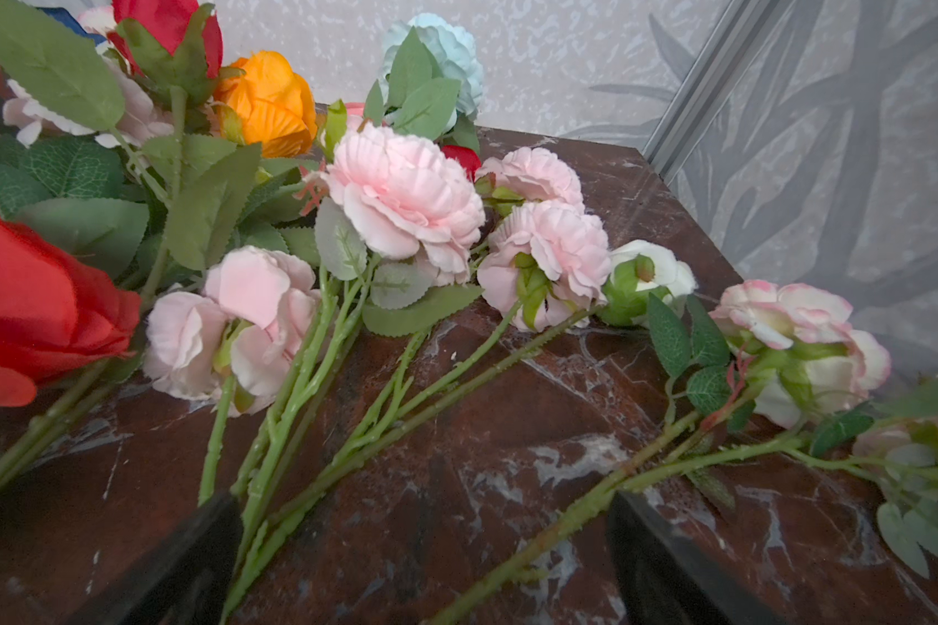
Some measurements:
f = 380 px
**If the gripper moves left in the camera's view, relative to the pink bloom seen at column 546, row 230 is it heading away from it or toward it?**
away from it

**If a pointer moved straight across the picture from left to right, would it pass the red rose seen at column 9, row 313 before the pink bloom?**
yes

**Would a depth camera at this viewpoint give the red rose seen at column 9, row 313 a greater depth reading than the pink bloom?**
no

**Suppose a sound pulse were emitted from the camera. Which would it hit later, the pink bloom or the red rose seen at column 9, row 313?**
the pink bloom

**In a top-bottom mirrored copy of this photo, which side shows the red rose seen at column 9, row 313, right or left?**
left

